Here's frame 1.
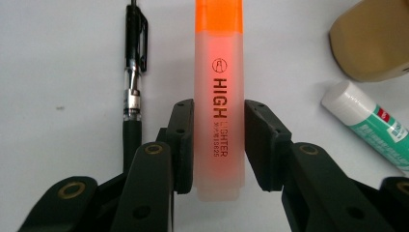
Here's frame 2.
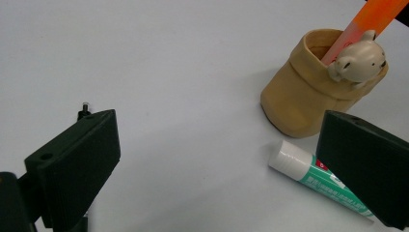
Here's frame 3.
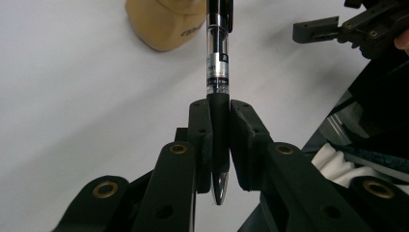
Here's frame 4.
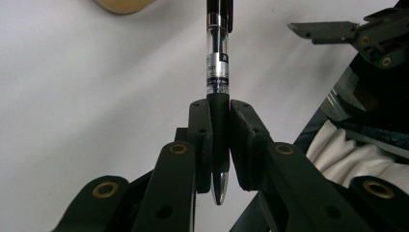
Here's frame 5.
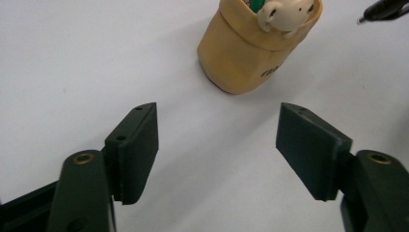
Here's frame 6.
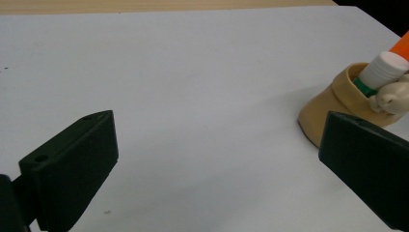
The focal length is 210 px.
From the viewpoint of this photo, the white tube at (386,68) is 18cm away.
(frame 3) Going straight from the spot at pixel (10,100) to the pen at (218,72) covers 17cm.
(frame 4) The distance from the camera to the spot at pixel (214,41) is 10cm.
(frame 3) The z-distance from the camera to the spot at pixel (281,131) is 26cm.
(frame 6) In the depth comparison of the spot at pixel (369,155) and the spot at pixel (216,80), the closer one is the spot at pixel (369,155).
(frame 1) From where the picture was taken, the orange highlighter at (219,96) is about 9cm away.
